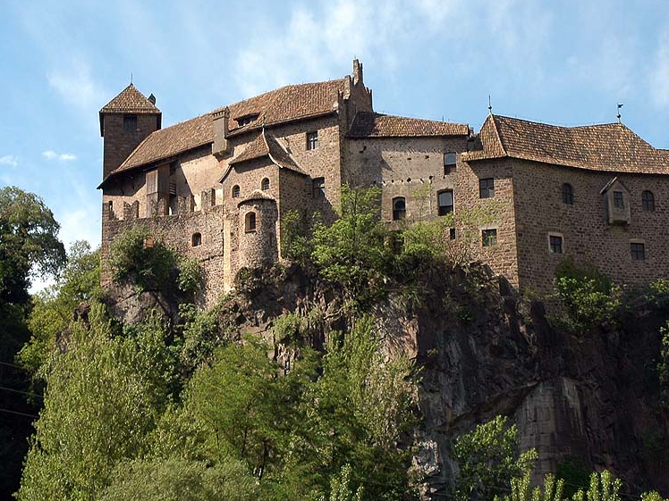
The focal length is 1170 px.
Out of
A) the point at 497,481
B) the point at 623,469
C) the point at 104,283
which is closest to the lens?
the point at 497,481

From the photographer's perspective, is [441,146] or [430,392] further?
[441,146]

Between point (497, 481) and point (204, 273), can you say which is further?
point (204, 273)

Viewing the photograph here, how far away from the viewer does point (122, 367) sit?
46741 mm

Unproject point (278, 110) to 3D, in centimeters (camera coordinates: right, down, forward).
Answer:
(-298, -749, 6259)

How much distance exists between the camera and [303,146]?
60151mm

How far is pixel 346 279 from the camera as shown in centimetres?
5218

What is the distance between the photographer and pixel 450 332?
51068mm

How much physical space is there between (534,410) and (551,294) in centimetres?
648

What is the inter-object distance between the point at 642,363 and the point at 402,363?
1288 centimetres

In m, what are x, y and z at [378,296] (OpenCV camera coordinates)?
(1.95, 2.04, 51.48)

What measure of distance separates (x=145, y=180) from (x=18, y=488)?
1951 cm

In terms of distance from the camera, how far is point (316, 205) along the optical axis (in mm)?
58458

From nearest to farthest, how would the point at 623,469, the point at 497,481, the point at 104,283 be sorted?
1. the point at 497,481
2. the point at 623,469
3. the point at 104,283

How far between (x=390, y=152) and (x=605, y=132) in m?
11.7

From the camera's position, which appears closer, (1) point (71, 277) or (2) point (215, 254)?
(2) point (215, 254)

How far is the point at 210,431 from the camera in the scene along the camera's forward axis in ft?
145

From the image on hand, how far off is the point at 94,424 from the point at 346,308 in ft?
43.0

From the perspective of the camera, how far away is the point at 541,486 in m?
48.9

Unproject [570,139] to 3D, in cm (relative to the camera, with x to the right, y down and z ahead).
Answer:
(1210, -570, 5981)

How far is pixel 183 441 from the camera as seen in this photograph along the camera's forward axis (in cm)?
4278

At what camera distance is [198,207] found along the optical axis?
62.7 m

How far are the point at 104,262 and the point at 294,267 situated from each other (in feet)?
40.0
